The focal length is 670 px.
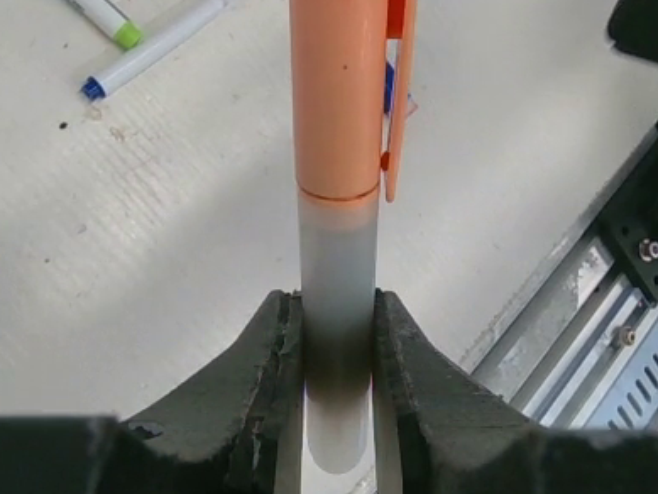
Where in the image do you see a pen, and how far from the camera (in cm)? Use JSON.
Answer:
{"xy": [337, 296], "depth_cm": 12.0}

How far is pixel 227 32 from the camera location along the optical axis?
29.4 centimetres

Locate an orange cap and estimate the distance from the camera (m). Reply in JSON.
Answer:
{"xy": [344, 36], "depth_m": 0.091}

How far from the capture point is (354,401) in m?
0.137

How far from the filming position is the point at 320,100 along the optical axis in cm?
9.7

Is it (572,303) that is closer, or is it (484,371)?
(484,371)

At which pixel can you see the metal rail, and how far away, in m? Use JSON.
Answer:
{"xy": [645, 323], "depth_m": 0.402}

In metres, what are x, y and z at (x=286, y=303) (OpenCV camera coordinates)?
(-0.008, 0.011, 0.132)

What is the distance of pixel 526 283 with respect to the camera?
36.2 centimetres

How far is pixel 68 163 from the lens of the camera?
0.262 metres

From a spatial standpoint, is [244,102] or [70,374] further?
[244,102]

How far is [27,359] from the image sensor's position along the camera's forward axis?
0.253 metres

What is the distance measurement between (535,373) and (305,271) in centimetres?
27.8

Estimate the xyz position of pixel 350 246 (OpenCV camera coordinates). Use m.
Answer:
(0.004, 0.000, 0.114)

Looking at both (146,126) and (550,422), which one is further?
(550,422)

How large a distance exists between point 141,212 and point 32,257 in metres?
0.045

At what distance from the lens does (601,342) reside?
38.6cm

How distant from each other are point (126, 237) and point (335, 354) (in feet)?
0.547

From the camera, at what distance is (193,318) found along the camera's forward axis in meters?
0.281

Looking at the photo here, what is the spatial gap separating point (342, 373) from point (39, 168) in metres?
0.180
